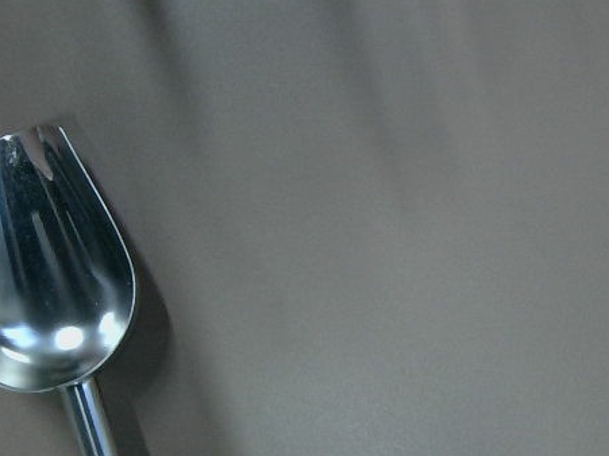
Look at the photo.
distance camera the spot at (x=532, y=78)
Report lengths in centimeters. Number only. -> 36.0
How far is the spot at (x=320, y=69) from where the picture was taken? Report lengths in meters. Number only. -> 0.364
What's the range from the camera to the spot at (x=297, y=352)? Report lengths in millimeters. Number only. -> 367
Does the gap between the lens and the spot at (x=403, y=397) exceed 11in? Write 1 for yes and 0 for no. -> 1
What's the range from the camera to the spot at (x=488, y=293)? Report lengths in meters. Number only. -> 0.363
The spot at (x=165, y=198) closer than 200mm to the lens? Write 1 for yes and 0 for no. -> 0
